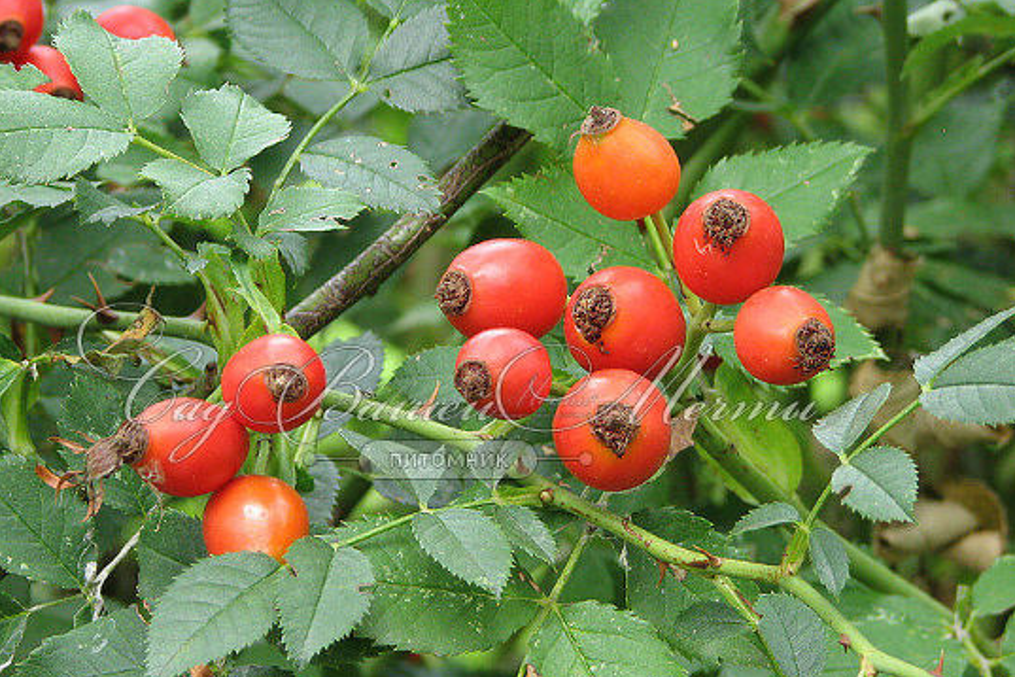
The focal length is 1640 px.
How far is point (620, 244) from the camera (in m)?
0.24
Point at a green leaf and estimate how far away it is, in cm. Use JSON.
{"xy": [34, 135], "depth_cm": 21.3}
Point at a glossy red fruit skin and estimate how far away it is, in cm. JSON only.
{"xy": [507, 288], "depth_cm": 21.3}
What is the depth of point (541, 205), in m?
0.24
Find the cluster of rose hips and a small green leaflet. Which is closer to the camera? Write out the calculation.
Cluster of rose hips: at (626, 309), depth: about 20.7 cm
Small green leaflet: at (524, 53), depth: about 22.8 cm
Compare the depths: 20.7 < 22.8
Closer to the camera: cluster of rose hips
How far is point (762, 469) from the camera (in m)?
0.25
